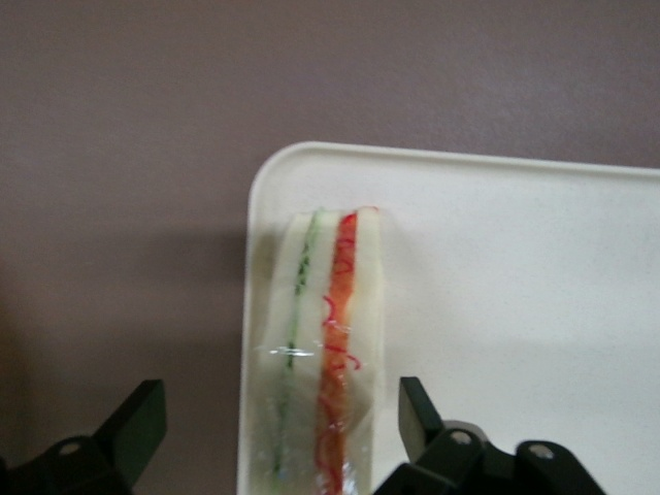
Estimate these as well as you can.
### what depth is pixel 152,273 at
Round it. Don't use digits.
twenty-four centimetres

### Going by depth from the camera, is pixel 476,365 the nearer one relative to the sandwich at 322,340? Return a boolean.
false

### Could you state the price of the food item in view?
Cannot be determined from the photo.

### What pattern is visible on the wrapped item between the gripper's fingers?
Lengthwise green, red and white stripes.

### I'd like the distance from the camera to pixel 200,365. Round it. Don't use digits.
twenty-five centimetres

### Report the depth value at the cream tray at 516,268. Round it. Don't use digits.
twenty-one centimetres

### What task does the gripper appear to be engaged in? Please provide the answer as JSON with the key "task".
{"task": "picking up or placing a wrapped sandwich on a tray"}

